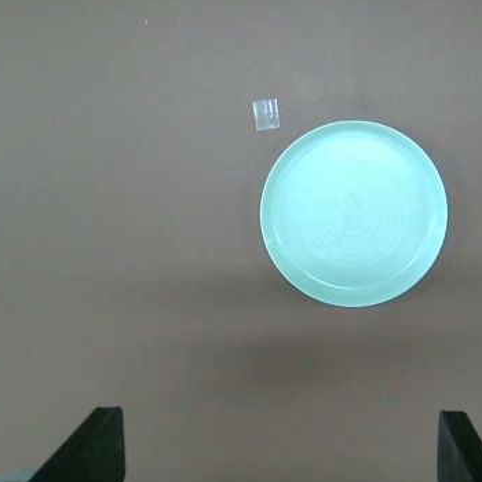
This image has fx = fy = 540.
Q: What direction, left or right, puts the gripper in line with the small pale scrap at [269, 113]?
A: left
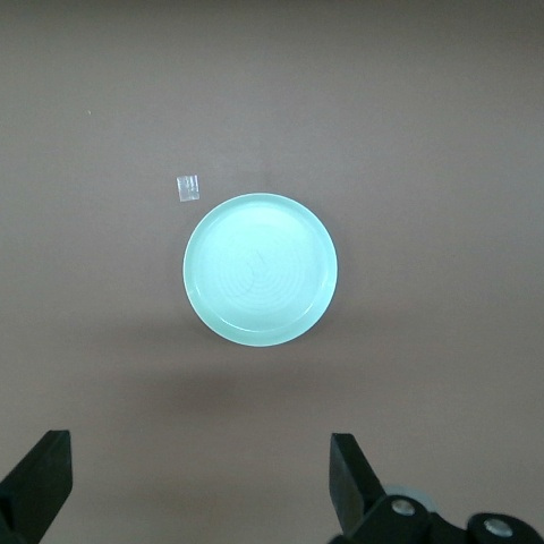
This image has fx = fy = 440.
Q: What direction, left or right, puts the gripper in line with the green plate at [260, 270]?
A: right
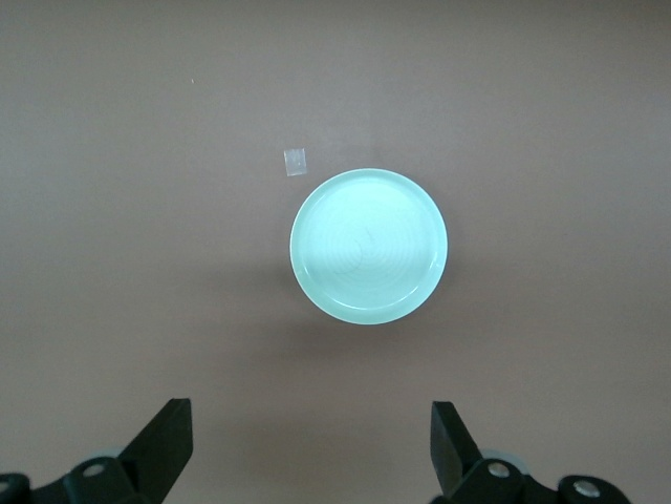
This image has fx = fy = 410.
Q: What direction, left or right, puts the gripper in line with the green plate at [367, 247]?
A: right
